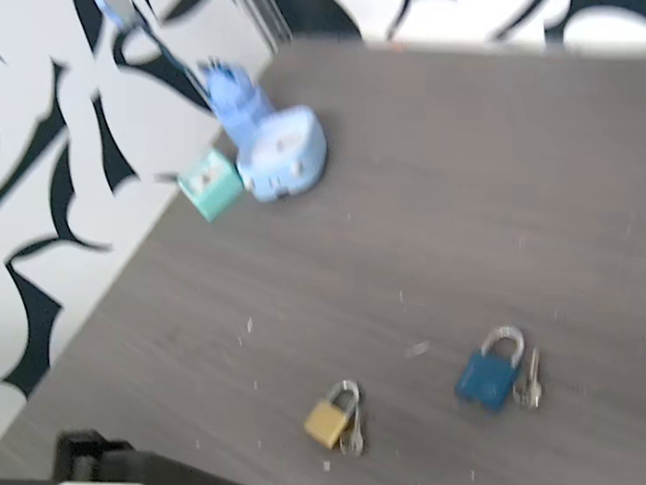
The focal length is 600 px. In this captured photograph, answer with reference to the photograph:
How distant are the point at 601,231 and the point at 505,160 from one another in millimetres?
126

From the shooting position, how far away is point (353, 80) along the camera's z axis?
765 mm

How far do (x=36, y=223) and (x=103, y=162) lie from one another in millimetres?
111

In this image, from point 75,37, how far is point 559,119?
1.829ft

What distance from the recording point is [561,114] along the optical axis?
571 mm

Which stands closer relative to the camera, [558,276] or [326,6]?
[558,276]

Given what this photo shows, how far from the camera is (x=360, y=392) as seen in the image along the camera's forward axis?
1.622 feet

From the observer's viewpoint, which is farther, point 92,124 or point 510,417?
point 92,124

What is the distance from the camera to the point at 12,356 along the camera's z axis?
761mm

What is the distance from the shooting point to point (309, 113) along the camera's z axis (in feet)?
2.260

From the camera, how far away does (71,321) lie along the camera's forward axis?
808 mm

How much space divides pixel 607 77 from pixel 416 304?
0.275 m

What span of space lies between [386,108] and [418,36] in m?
0.143

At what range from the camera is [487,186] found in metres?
0.564

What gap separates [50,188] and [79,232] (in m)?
0.062

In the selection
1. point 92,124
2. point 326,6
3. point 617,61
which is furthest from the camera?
point 326,6

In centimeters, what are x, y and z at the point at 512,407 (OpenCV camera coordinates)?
(14.1, 11.6, 42.5)

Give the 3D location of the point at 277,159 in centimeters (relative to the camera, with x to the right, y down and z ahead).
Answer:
(-4.8, -7.9, 66.0)

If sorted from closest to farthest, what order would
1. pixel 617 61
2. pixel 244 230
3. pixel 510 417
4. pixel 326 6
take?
pixel 510 417 → pixel 617 61 → pixel 244 230 → pixel 326 6

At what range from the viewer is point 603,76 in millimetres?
577

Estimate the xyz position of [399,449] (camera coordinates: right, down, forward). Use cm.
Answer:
(5.9, 15.2, 44.7)

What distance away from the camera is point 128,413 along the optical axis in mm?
613

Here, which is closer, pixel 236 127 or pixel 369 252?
pixel 369 252
